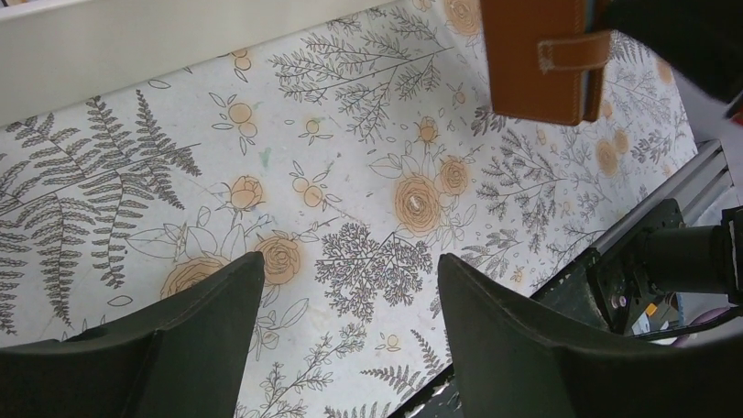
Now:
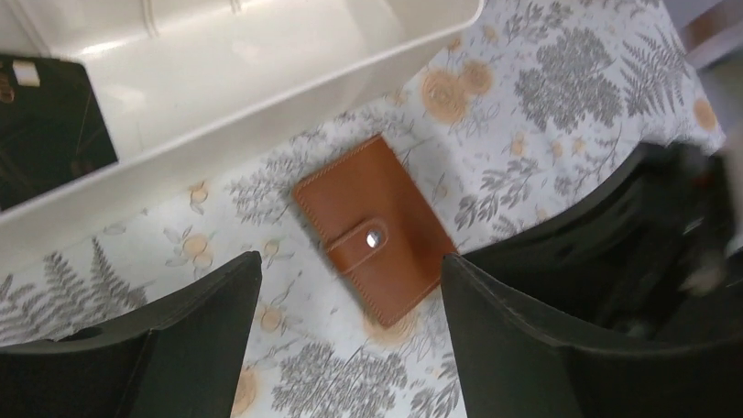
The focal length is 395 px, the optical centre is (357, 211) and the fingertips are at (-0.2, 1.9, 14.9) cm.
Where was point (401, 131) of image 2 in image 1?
[426, 35]
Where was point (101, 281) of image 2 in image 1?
[147, 135]
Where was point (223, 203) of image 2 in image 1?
[266, 75]
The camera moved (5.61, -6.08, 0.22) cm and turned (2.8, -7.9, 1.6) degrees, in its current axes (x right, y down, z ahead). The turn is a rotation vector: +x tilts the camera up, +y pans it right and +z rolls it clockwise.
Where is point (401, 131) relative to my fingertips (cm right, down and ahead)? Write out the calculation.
In image 1: (426, 35)
Lens distortion: small
With the camera's turn undone = (426, 35) rotated by (-2.8, 7.9, -1.6) degrees = (477, 50)
Shift in y = 50 - 131 = -81 px
Pixels from centre = 50 - 211 = -161 px
Depth = (focal length × move down - pixels from centre × move ahead) / shift = (395 × (-6.08) - (-161) × 0.22) / (-81) = (-2401.6 - (-35.42)) / (-81) = -2366.18 / (-81) = 29.2 cm
Right of the camera = (x - centre x) × depth / focal length = (401 - 357) × 29.2 / 395 = 3.3 cm
Down from the camera = (y - centre y) × depth / focal length = (131 - 211) × 29.2 / 395 = -5.9 cm
Offset = (right, down, depth) - fingertips = (3.3, -5.9, 29.2) - (-0.2, 1.9, 14.9) = (3.5, -7.8, 14.3) cm
Would closing now pinch that exact spot? no
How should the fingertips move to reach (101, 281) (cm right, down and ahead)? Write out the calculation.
In image 1: (147, 135)
Lens distortion: small
With the camera's turn undone = (147, 135) rotated by (-2.8, 7.9, -1.6) degrees = (212, 164)
Shift in y = 164 - 281 = -117 px
Pixels from centre = 164 - 211 = -47 px
Depth = (focal length × move down - pixels from centre × move ahead) / shift = (395 × (-6.08) - (-47) × 0.22) / (-117) = (-2401.6 - (-10.34)) / (-117) = -2391.26 / (-117) = 20.4 cm
Right of the camera ≈ -13.4 cm
Down from the camera ≈ 3.7 cm
Offset = (right, down, depth) - fingertips = (-13.4, 3.7, 20.4) - (-0.2, 1.9, 14.9) = (-13.2, 1.8, 5.5) cm
Would closing now pinch that exact spot? no
